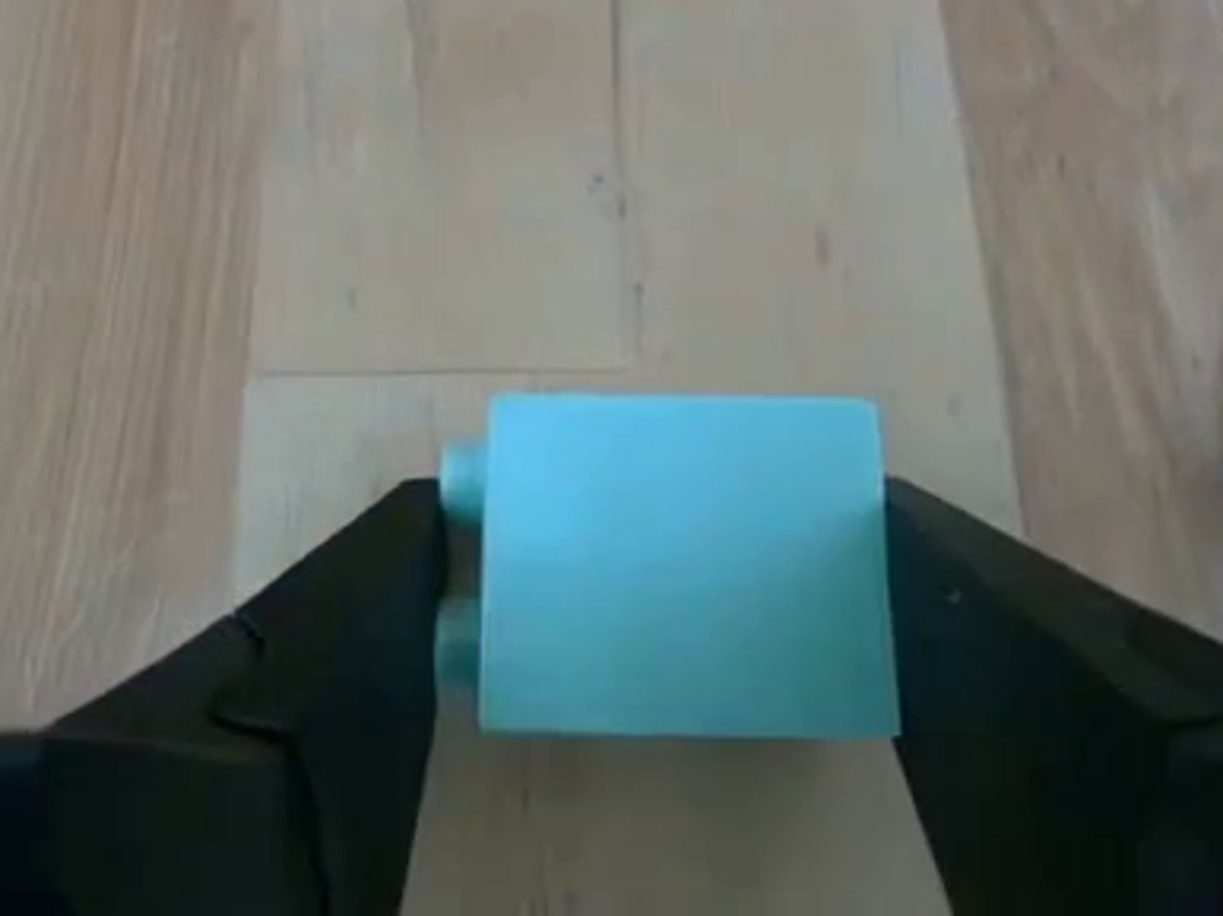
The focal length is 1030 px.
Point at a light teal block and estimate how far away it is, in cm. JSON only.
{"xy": [682, 603], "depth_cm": 9.5}
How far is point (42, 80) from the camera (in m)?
0.129
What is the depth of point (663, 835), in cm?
10.3
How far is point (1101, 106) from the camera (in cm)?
13.2
